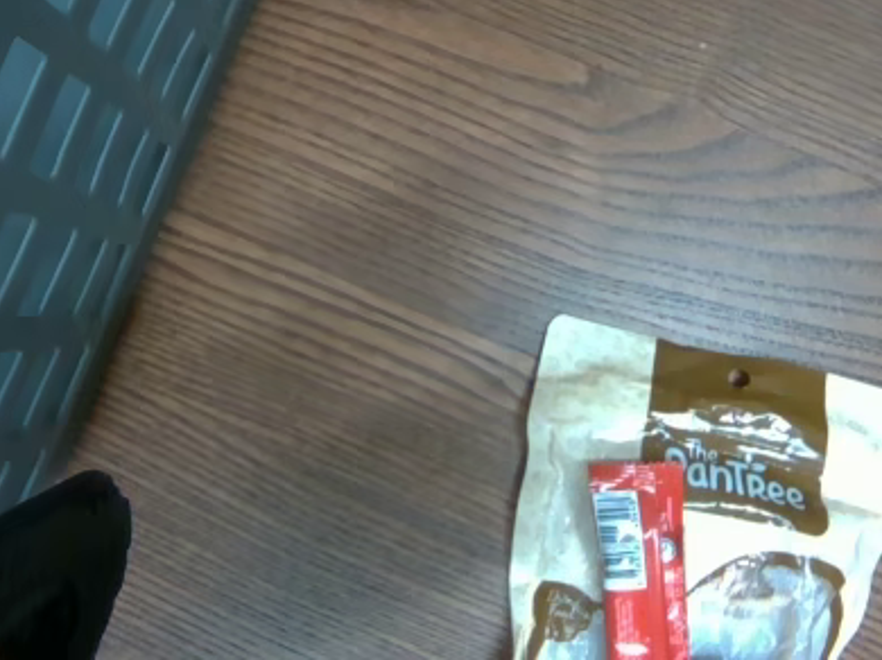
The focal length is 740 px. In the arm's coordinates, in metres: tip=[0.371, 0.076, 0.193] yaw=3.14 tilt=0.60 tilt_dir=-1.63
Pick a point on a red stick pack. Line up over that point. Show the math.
Red stick pack: at (634, 487)
Spot straight below the gripper: (483, 413)
Offset right in the image: about 0.054 m
Offset up in the image: about -0.023 m
Image right, in the arm's axes = (cos(yaw), sin(yaw)) = (cos(3.14), sin(3.14)) = (-1.000, 0.002)
Image up, in the arm's axes = (-sin(yaw), cos(yaw)) = (-0.002, -1.000)
Move = offset right * image right + offset up * image up = 0.054 * (-1.000, 0.002) + (-0.023) * (-0.002, -1.000) = (-0.054, 0.023) m
Goal = tip + move = (0.371, 0.076) + (-0.054, 0.023) = (0.317, 0.099) m
Length of the move = sqrt((-0.054)^2 + 0.023^2) = 0.059 m
Lined up before moving (within 0.02 m)? 0.059 >= 0.02, so no
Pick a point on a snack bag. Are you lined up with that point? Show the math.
Snack bag: at (797, 444)
Spot straight below the gripper: (483, 413)
Offset right in the image: about 0.119 m
Offset up in the image: about -0.010 m
Image right, in the arm's axes = (cos(yaw), sin(yaw)) = (cos(3.14), sin(3.14)) = (-1.000, 0.002)
Image up, in the arm's axes = (-sin(yaw), cos(yaw)) = (-0.002, -1.000)
Move = offset right * image right + offset up * image up = 0.119 * (-1.000, 0.002) + (-0.010) * (-0.002, -1.000) = (-0.119, 0.010) m
Goal = tip + move = (0.371, 0.076) + (-0.119, 0.010) = (0.252, 0.086) m
Length of the move = sqrt((-0.119)^2 + 0.010^2) = 0.119 m
Lined up (within 0.02 m)? 0.119 >= 0.02, so no
